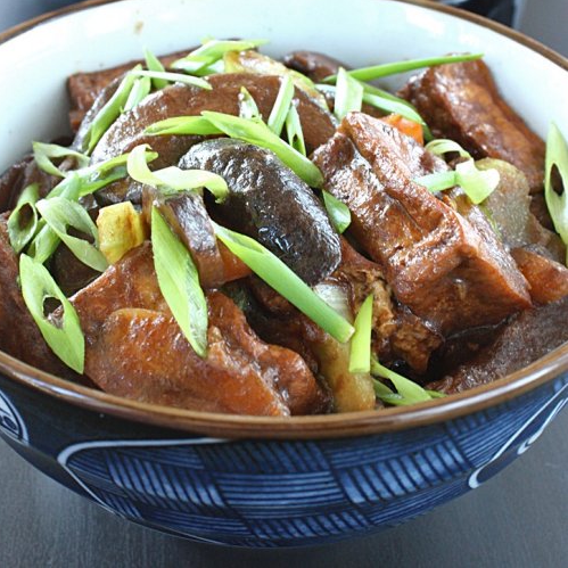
open gripper how much for the golden brown tofu piece located at column 420, row 231? Report lengths in inches. around 0.9 inches
Longest side of the dark mushroom located at column 270, row 206 — how long? Report lengths in inches. around 1.5 inches
What is the maximum extent of the sliced green onion located at column 404, row 66? Report lengths in inches. around 1.7 inches
